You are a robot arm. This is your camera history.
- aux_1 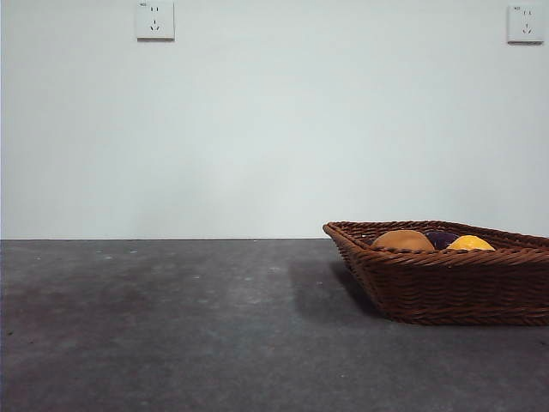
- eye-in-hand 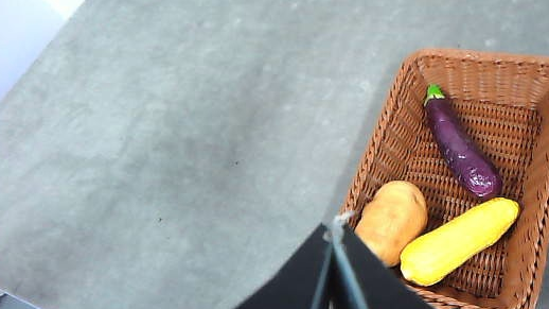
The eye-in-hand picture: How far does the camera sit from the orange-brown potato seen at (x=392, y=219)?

roughly 452 millimeters

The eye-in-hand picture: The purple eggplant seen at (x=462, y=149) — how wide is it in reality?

roughly 32 millimeters

